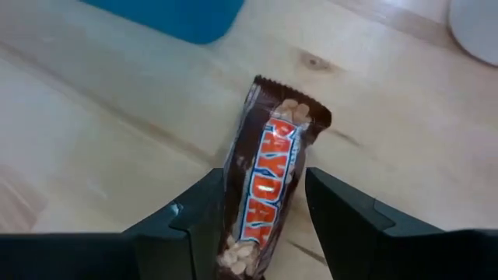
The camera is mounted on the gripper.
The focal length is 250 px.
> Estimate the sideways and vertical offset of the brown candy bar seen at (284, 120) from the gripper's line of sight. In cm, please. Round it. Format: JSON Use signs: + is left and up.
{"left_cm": 0, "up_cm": 3}
